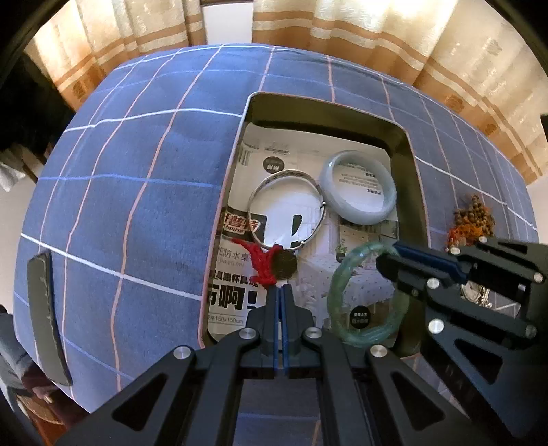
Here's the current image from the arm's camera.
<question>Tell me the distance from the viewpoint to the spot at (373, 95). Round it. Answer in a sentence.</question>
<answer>I'd estimate 23 cm.</answer>
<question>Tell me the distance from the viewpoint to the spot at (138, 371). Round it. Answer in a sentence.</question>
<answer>I'd estimate 12 cm.</answer>
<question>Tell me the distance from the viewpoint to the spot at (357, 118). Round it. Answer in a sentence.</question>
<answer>I'd estimate 16 cm.</answer>
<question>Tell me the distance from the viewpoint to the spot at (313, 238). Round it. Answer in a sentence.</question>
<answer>I'd estimate 17 cm.</answer>
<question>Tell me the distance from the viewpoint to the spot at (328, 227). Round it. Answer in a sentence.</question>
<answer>I'd estimate 17 cm.</answer>
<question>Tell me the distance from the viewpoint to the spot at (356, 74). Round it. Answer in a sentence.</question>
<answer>I'd estimate 24 cm.</answer>
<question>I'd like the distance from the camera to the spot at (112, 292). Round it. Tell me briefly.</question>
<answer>Approximately 14 cm.</answer>
